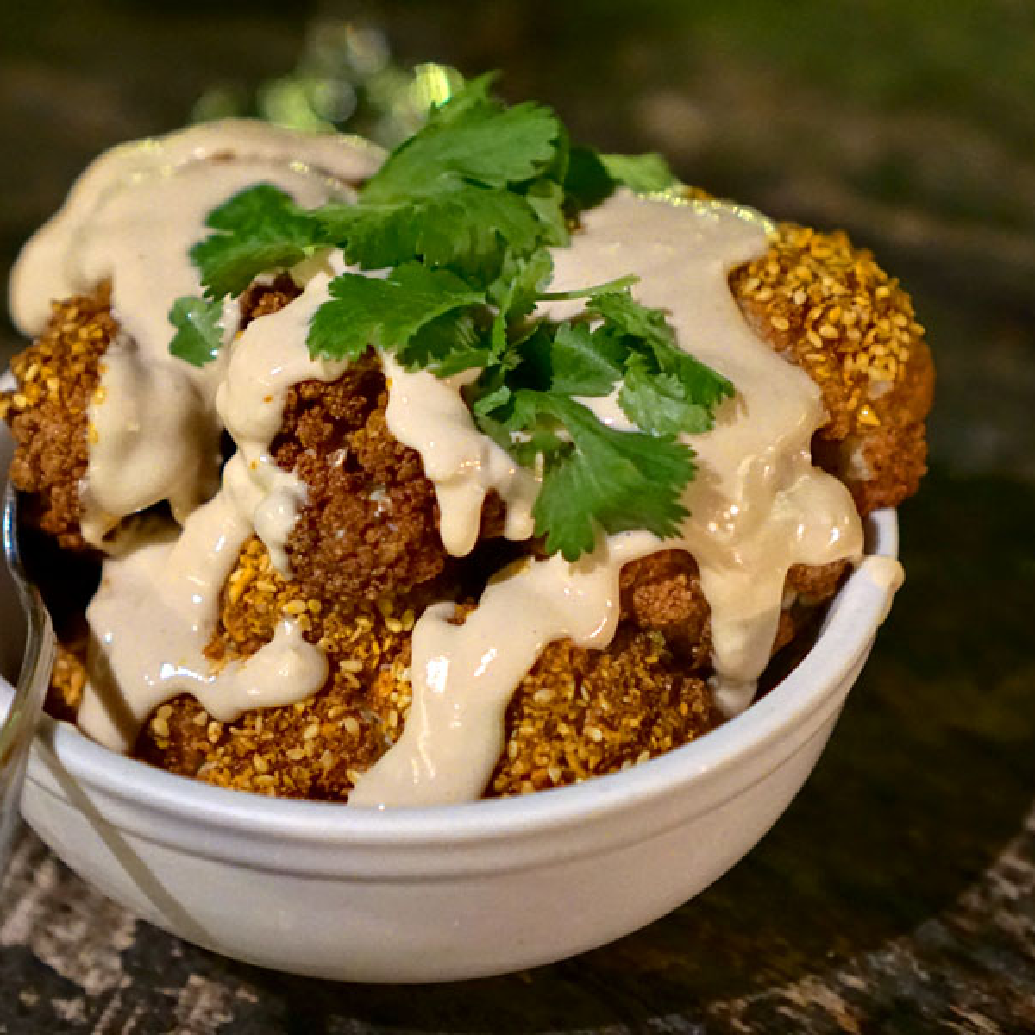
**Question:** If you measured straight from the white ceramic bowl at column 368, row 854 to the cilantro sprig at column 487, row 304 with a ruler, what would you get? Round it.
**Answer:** 9 cm.

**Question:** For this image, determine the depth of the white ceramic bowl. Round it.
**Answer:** 31 cm.

